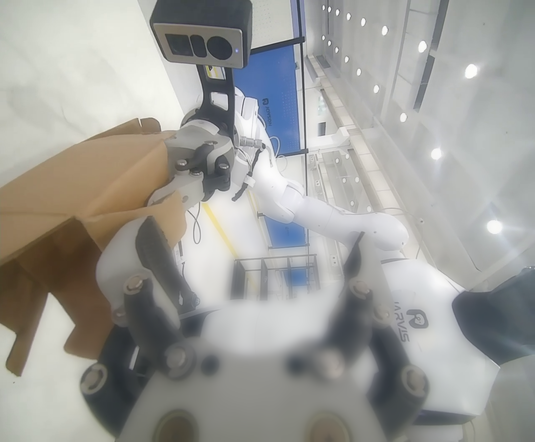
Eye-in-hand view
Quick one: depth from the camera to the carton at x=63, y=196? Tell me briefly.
I'd estimate 3.4 inches.

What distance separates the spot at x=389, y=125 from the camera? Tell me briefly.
182.8 inches from the camera.

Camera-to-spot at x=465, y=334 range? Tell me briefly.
Approximately 11.9 inches.

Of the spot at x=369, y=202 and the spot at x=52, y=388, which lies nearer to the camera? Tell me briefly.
The spot at x=52, y=388.

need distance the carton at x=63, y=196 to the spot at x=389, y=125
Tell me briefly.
I'd say 240.4 inches.

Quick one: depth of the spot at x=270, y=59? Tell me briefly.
That's 91.8 inches.

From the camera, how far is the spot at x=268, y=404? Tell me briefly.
Estimated at 2.0 inches.

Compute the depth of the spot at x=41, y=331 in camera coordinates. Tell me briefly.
7.7 inches from the camera.

